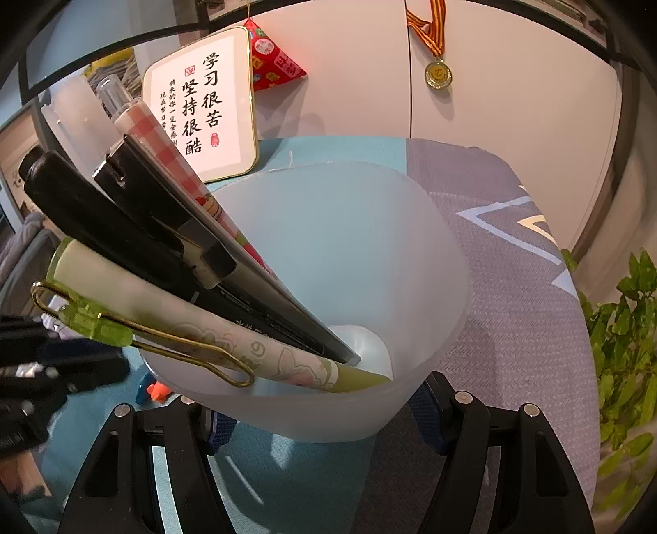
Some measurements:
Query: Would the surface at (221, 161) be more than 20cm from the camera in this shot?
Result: Yes
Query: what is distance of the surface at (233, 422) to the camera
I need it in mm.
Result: That's 81mm.
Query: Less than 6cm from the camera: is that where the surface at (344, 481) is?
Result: No
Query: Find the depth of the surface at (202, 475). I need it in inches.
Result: 1.7in.
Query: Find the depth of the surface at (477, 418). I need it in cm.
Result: I'd say 6.2cm.
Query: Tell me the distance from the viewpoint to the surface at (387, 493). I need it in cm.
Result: It's about 7.9cm away.
